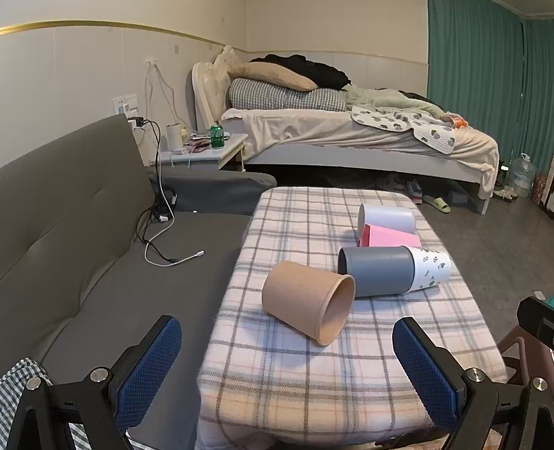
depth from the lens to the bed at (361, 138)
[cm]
Roughly 155.9 centimetres from the viewpoint.

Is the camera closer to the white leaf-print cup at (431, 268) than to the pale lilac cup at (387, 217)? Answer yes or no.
Yes

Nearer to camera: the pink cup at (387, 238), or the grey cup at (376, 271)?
I'd say the grey cup.

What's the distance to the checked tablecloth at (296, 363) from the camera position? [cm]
Maybe 27.8 centimetres.

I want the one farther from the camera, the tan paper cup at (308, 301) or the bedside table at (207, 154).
The bedside table, I'd say.

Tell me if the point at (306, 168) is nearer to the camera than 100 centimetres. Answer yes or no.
No

